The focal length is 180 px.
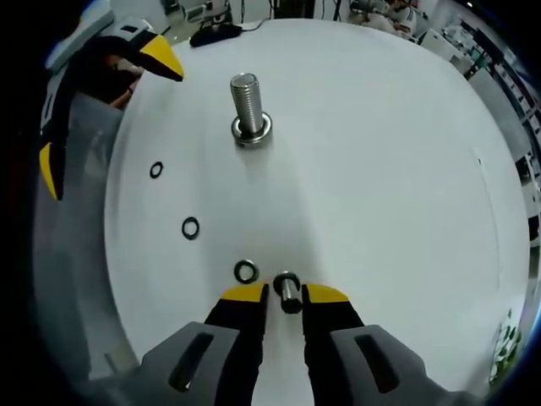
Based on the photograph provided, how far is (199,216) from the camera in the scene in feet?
0.460

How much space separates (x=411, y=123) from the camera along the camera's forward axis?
165 mm

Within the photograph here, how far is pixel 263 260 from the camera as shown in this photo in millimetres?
131

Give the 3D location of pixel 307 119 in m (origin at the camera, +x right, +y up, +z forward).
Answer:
(0.030, 0.087, 0.162)

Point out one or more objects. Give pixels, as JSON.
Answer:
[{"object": "small bolt", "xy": [287, 292]}]

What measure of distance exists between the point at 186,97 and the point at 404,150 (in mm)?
270

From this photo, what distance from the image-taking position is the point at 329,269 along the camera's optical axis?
0.128 meters

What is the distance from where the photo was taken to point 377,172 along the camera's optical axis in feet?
0.484

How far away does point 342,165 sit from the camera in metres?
0.149

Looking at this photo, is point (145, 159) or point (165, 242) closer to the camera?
point (165, 242)

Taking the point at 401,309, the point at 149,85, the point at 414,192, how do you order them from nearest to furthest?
the point at 401,309
the point at 414,192
the point at 149,85

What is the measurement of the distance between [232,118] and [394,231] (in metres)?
0.190

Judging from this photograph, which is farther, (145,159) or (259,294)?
(145,159)

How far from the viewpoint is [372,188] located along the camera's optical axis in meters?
0.143

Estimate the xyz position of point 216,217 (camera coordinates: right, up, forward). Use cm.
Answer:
(-4.9, -0.9, 14.0)

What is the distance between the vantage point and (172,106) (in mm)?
177

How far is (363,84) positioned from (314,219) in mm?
201

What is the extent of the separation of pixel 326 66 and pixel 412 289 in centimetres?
29.1
